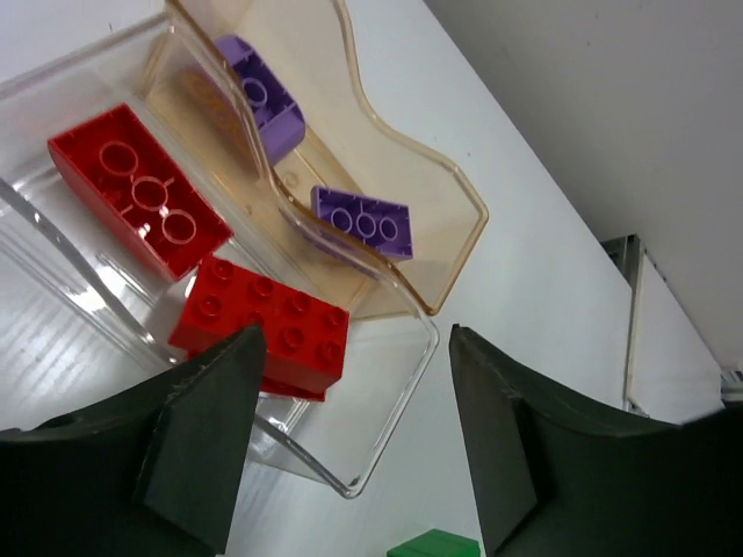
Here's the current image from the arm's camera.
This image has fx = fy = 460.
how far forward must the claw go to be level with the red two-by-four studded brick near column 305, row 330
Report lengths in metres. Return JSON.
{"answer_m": 0.017}

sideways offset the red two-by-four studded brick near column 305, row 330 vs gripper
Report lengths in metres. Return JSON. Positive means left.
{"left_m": 0.020}

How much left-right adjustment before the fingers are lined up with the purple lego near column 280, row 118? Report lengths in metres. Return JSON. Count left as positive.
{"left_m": 0.039}

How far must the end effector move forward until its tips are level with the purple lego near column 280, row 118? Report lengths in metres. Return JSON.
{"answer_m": 0.121}

